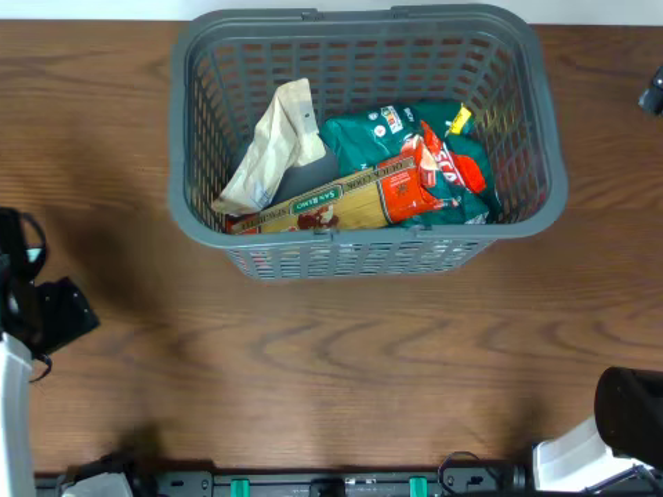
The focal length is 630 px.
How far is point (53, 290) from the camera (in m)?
0.663
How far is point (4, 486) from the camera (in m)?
0.416
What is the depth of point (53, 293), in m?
0.663
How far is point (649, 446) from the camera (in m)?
0.434
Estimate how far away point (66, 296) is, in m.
0.691
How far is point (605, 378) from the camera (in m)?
0.510
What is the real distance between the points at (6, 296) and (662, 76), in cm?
56.4
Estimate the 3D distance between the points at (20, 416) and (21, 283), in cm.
10.6
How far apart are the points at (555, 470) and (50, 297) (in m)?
0.552
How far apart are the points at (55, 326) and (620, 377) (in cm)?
53.2
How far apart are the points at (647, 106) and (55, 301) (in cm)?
59.9
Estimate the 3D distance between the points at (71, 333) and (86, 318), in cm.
3.1
